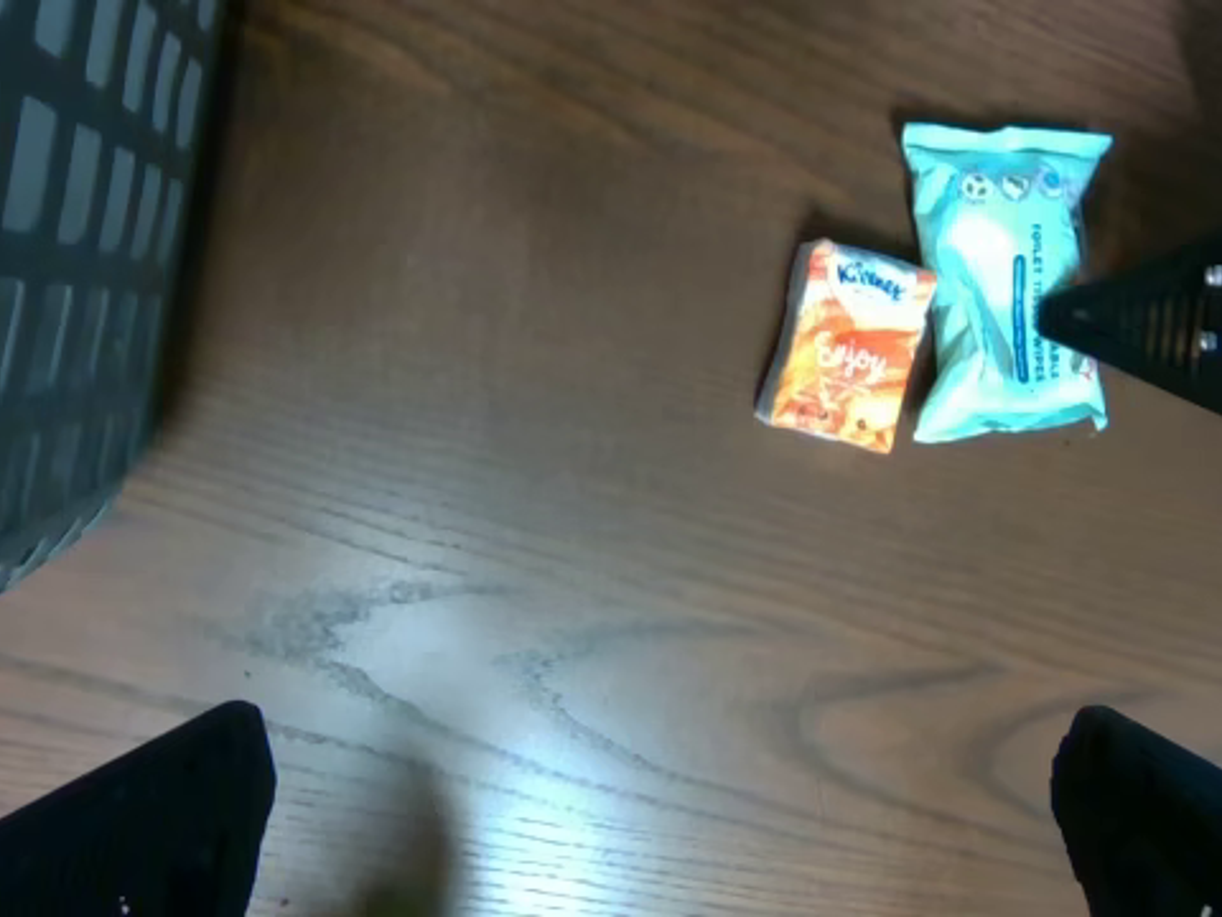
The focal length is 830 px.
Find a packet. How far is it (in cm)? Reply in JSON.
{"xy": [999, 182], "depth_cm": 32.1}
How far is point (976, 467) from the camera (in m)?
0.360
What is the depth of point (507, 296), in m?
0.320
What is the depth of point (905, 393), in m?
0.350
